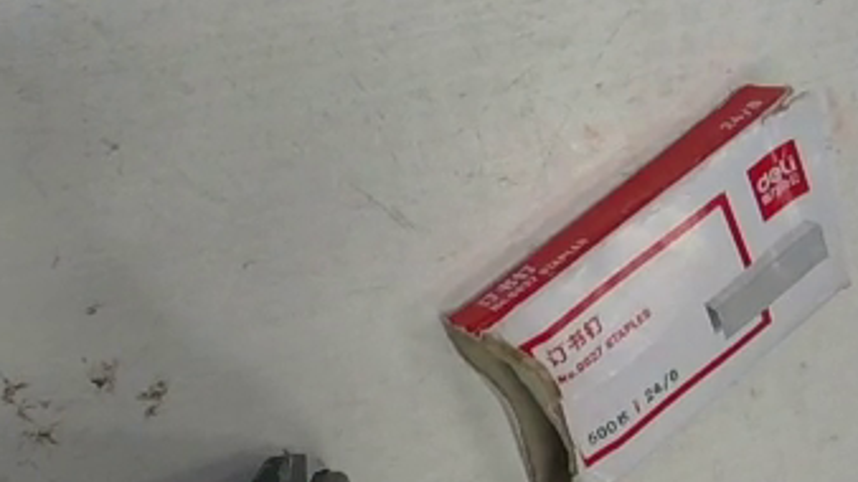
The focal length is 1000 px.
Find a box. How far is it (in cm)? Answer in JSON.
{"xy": [653, 300], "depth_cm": 15.7}
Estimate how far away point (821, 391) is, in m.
0.197
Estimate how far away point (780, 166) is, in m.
0.160
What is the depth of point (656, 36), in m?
0.156
